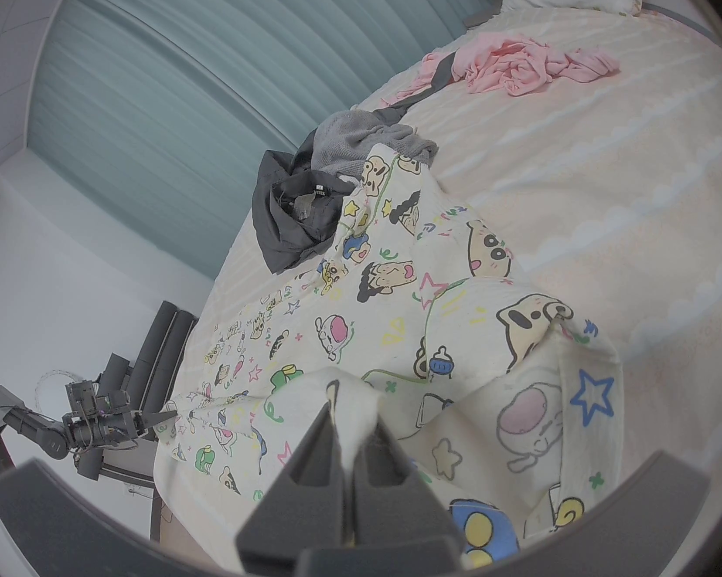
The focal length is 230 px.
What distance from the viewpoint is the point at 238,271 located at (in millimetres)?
611

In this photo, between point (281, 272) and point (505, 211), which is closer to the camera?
point (505, 211)

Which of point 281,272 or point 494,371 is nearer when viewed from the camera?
point 494,371

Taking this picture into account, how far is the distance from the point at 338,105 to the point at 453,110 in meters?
1.142

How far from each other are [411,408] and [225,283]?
704 mm

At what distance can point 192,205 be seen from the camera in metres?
1.489

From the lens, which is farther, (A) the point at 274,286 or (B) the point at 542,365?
(A) the point at 274,286

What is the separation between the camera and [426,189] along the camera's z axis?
196mm

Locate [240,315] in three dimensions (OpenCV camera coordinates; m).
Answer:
(-0.228, 0.053, 0.391)

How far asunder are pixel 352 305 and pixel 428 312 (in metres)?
0.087

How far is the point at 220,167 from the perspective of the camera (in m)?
1.297

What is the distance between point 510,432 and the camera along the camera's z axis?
9.2cm

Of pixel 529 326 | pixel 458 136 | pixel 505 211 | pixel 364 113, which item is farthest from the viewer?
pixel 364 113

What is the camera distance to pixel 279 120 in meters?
1.120

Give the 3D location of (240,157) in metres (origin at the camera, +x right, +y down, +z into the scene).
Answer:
(-0.809, -0.895, 1.274)

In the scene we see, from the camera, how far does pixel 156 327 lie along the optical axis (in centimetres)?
150.3

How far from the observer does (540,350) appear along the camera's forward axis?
0.105m

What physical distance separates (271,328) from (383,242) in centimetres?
19.2

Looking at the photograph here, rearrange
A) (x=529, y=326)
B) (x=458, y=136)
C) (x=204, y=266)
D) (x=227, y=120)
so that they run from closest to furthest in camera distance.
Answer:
(x=529, y=326)
(x=458, y=136)
(x=227, y=120)
(x=204, y=266)

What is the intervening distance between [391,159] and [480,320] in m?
0.208

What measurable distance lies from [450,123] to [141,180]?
2.177 m

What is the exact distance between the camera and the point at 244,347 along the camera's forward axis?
0.319m

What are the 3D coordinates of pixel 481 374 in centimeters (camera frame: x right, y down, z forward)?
(6.0, 4.2, 10.2)
